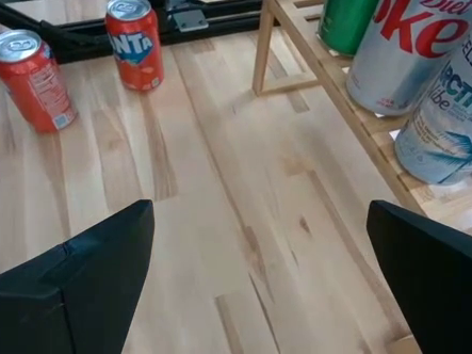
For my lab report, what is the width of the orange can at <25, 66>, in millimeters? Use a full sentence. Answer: In reality, the orange can at <25, 66> is 61 mm wide.
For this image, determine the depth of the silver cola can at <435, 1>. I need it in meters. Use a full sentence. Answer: Seen from the camera, the silver cola can at <435, 1> lies at a depth of 0.204 m.
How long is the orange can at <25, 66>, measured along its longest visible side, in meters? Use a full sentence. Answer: The longest visible dimension of the orange can at <25, 66> is 0.126 m.
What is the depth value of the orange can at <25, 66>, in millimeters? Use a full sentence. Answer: The orange can at <25, 66> appears at a camera distance of 371 mm.
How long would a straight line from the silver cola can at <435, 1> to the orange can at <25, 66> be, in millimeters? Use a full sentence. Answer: Measured in 3D, the distance from the silver cola can at <435, 1> to the orange can at <25, 66> is 385 mm.
